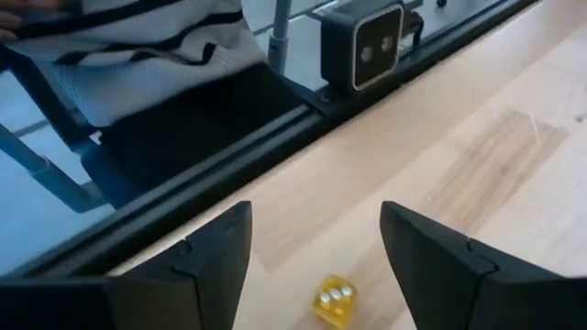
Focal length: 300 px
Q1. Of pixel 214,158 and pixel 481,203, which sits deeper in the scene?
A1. pixel 214,158

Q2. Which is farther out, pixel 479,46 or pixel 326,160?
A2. pixel 479,46

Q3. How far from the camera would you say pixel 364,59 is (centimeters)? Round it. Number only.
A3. 18

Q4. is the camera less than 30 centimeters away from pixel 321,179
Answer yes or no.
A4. Yes.

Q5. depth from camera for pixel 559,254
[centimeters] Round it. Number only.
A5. 12

